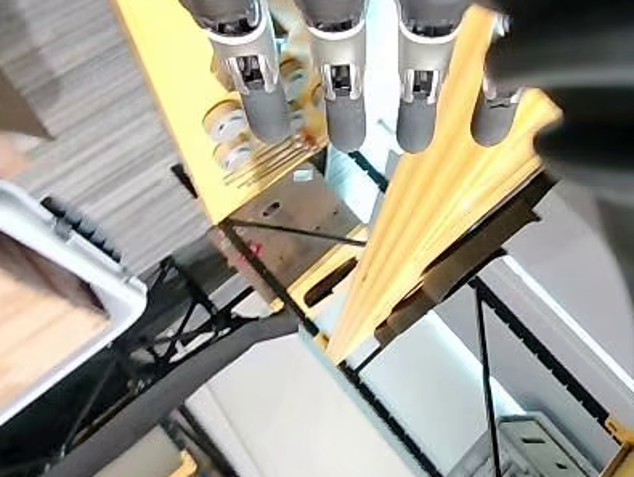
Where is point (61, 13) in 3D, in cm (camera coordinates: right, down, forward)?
(-41.9, -37.5, 84.6)

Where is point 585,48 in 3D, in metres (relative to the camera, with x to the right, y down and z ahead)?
(0.029, -0.021, 0.050)

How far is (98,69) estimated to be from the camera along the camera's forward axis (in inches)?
38.35

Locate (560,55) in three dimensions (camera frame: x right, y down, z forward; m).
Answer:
(0.028, -0.021, 0.053)

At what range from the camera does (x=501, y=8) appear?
0.062m

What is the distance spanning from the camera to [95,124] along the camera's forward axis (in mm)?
1083

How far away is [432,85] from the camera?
0.147m

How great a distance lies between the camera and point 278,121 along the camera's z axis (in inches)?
6.57

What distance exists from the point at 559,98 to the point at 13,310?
1.754 feet

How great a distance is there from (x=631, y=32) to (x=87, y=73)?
1072 mm

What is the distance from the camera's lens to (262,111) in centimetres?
16.0

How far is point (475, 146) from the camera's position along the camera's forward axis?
264 millimetres

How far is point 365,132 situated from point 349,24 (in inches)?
2.24

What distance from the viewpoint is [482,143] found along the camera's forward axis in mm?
162

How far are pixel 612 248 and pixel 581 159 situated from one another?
1.5 cm

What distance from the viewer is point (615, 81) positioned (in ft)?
0.162
